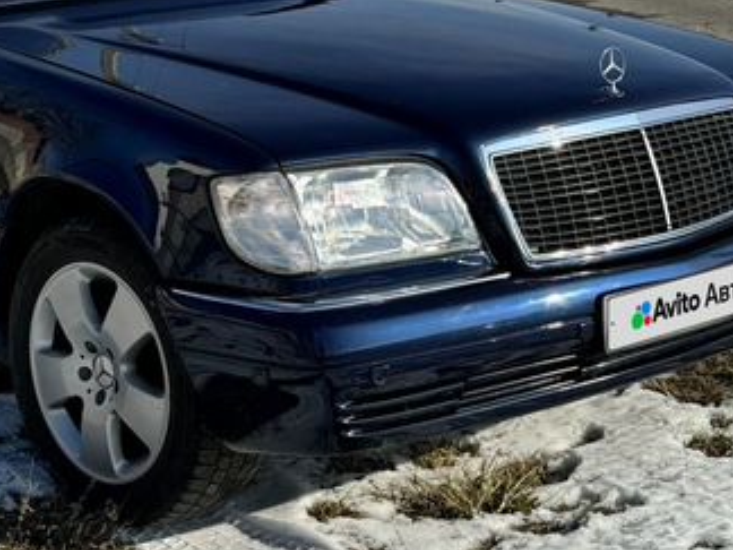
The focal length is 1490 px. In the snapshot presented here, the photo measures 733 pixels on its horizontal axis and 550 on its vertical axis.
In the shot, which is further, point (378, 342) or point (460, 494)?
point (460, 494)

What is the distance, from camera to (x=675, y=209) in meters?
3.34

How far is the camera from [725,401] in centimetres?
414

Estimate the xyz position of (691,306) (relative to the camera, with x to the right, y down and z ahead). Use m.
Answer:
(0.70, 0.06, 3.29)

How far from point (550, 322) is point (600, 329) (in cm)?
13

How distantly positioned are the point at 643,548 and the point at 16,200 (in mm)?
1570

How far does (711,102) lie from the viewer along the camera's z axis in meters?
3.51

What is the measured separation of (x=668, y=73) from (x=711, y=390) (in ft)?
3.43

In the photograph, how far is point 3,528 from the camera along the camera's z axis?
10.8 ft

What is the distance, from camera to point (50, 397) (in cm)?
342

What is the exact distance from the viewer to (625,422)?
397 cm

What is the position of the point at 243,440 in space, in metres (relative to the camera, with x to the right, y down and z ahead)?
(-0.25, 0.33, 2.99)

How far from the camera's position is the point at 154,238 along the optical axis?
119 inches

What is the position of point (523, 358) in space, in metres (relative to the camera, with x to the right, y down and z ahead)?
(0.31, 0.17, 3.04)

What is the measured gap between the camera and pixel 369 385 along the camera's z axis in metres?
2.90

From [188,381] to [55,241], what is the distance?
1.60ft

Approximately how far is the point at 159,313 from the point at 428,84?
781 millimetres

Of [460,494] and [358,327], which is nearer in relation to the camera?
[358,327]

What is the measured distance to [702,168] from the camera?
3.44m

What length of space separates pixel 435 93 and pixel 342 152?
34 centimetres
